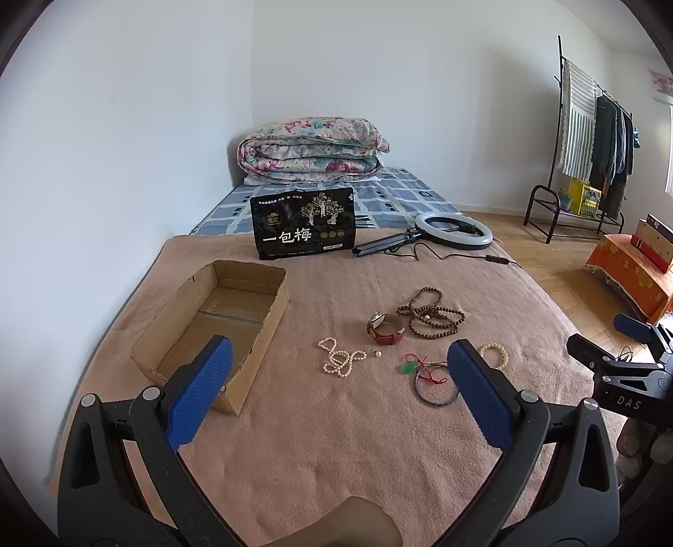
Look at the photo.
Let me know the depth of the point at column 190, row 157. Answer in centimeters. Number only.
74.0
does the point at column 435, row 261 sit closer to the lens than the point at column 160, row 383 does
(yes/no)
no
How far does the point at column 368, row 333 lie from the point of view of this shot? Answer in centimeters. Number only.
40.3
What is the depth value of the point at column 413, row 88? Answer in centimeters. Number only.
139.5
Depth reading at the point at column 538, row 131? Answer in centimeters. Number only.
149.0
